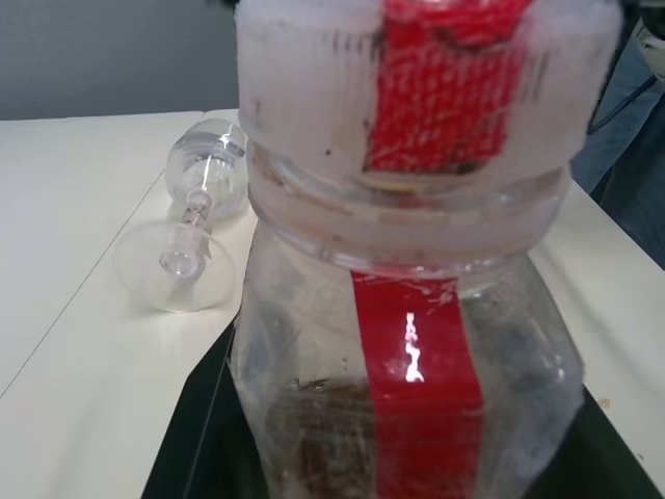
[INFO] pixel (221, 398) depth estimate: 2.5 inches
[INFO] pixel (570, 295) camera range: 10.9 inches
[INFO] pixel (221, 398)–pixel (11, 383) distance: 10.2 inches
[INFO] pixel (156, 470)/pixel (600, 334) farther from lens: Pixel (600, 334)
